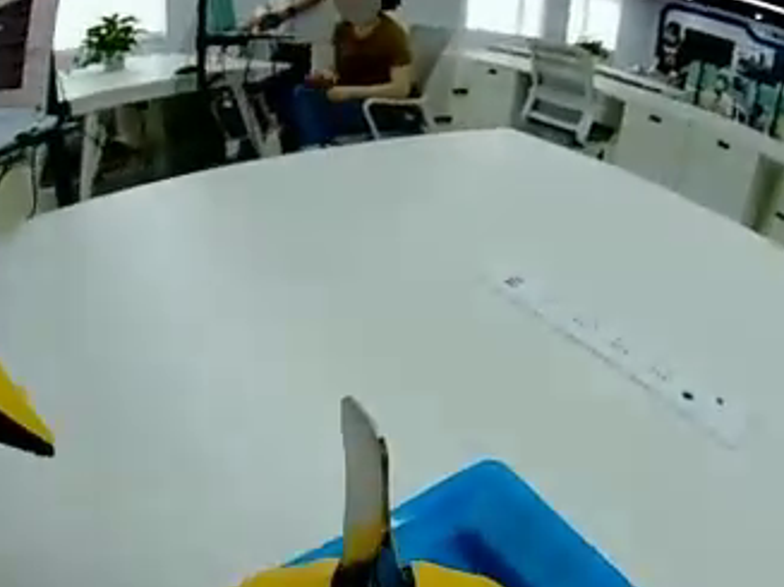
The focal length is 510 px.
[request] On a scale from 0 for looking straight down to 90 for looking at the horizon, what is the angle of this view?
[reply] 58 degrees.
